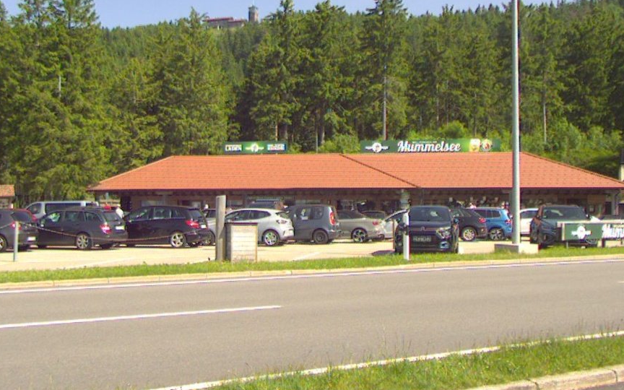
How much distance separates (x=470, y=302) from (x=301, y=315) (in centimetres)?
295

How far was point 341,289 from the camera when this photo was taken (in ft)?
38.1

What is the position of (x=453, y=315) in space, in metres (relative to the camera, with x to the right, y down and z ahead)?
(1.74, 1.46, 9.32)

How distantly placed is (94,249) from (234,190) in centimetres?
3607

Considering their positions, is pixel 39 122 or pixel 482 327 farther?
pixel 39 122

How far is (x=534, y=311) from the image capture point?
32.2 feet

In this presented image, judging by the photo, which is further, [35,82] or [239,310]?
[35,82]

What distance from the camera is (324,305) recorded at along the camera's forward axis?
32.5 feet

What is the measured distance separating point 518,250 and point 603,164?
158ft

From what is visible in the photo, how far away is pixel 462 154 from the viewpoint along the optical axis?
5873 cm

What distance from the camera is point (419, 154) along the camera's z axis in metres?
59.0

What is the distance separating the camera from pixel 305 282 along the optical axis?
1230 cm

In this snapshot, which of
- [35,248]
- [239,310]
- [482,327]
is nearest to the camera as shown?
[482,327]

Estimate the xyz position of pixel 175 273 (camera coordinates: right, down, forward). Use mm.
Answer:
(-2603, 1438, 13299)

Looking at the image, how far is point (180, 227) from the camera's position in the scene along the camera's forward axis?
25434mm

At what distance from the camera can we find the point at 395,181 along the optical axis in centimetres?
5343

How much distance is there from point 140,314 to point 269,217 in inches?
738

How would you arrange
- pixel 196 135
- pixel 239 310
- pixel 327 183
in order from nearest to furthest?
pixel 239 310
pixel 327 183
pixel 196 135

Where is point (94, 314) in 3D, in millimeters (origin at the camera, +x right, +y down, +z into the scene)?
(-2695, 1420, 8527)

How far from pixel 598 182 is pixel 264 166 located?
24.4 m

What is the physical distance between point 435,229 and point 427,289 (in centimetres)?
892

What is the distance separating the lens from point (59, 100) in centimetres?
5610

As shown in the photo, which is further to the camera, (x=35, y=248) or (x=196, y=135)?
(x=196, y=135)
